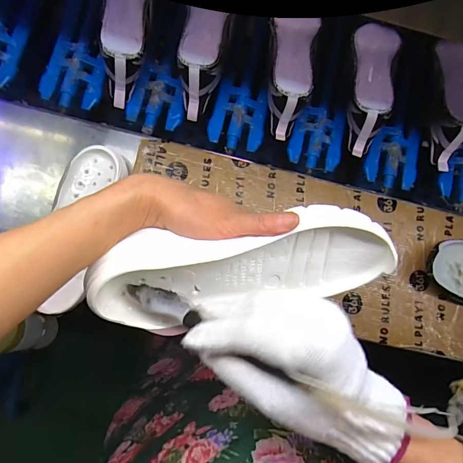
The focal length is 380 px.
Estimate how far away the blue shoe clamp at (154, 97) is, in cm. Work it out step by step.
Opposite edges: (150, 61), (150, 134)
True size ~ 11.8 cm
Size in the image = 134 - 61 = 73 px
Distance = focal length * true size / size in the image = 380 * 11.8 / 73 = 61.4 cm
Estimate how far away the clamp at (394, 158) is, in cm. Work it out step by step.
Opposite edges: (391, 126), (391, 189)
True size ~ 10.8 cm
Size in the image = 189 - 126 = 63 px
Distance = focal length * true size / size in the image = 380 * 10.8 / 63 = 65.1 cm
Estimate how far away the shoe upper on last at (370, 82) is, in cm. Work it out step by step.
Opposite edges: (372, 23), (360, 157)
True size ~ 21.0 cm
Size in the image = sqrt((372 - 360)**2 + (157 - 23)**2) = 135 px
Distance = focal length * true size / size in the image = 380 * 21.0 / 135 = 59.1 cm
